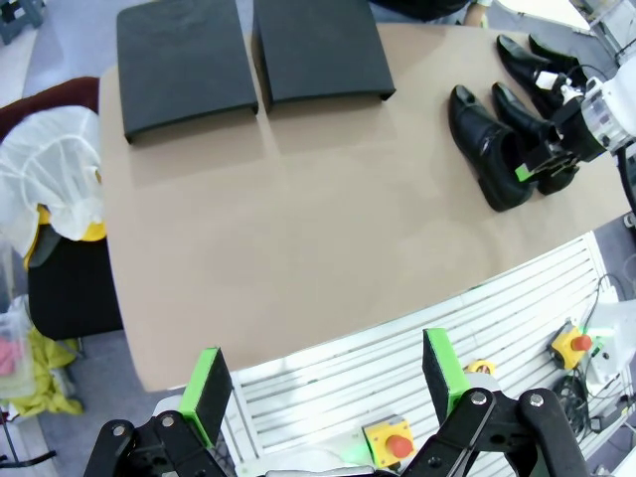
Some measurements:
Q: Check whether the distance from the camera to the white bag at [54, 189] is below 50 cm. (yes/no)
A: no
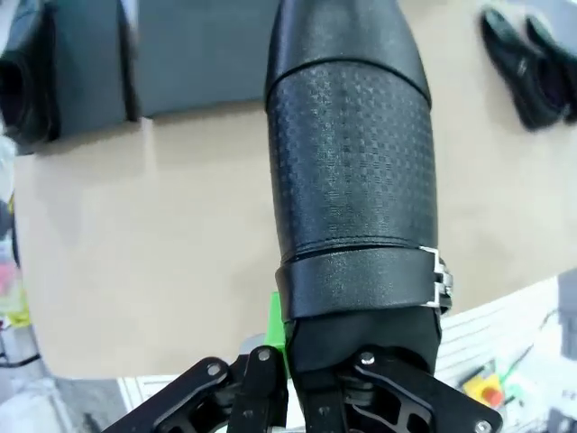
Q: Check whether the distance from the camera to the point at [556, 161] is below 20 cm. (yes/no)
A: no
